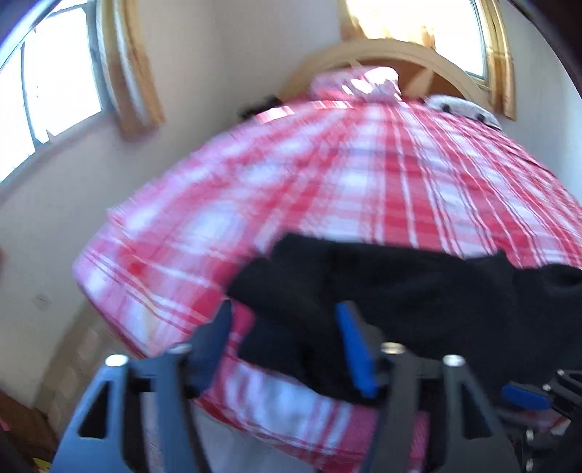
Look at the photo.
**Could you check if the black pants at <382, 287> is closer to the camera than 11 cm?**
nope

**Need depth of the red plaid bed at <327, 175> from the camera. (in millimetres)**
Close to 359 mm.

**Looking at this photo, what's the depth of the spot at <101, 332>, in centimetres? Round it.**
That's 81 cm.

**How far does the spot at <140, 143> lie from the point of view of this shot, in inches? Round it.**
42 in or so.

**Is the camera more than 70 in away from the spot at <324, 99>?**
nope

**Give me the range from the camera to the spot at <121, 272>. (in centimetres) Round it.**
Maybe 23 cm.

